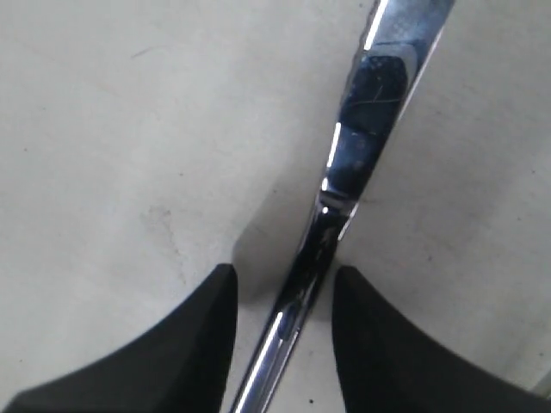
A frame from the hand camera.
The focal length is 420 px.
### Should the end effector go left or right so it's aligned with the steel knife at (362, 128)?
Pretty sure it's right.

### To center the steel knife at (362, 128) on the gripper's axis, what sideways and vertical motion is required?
Go 2.1 cm to the right and 5.0 cm up.

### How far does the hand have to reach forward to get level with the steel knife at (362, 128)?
It's 0.7 cm.

